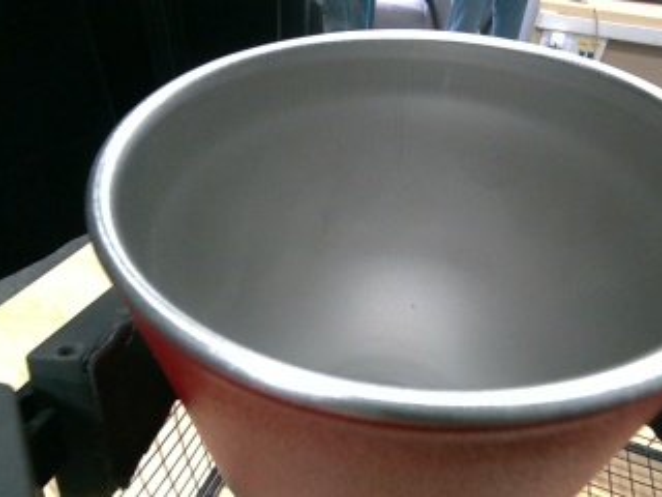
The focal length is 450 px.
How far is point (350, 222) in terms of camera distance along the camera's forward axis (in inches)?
4.60

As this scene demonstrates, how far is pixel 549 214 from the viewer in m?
0.10

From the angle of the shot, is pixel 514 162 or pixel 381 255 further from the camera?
pixel 381 255

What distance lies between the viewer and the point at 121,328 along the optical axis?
0.230ft

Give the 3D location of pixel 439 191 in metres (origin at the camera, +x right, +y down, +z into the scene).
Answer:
(0.027, -0.014, 0.111)

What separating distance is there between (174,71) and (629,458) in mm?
1341

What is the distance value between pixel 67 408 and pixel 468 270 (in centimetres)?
9.0

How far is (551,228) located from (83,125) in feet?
4.18

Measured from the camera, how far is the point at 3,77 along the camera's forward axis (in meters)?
0.96

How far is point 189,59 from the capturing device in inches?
50.86

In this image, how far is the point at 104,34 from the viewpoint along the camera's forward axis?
113.2cm

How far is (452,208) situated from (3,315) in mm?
392

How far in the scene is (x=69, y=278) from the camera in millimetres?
405

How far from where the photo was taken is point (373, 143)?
4.18 inches

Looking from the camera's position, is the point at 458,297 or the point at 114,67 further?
the point at 114,67

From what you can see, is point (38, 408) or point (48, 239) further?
point (48, 239)

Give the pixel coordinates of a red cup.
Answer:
(414, 456)

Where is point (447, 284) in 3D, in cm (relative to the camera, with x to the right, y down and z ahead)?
(3.2, 1.0, 12.0)
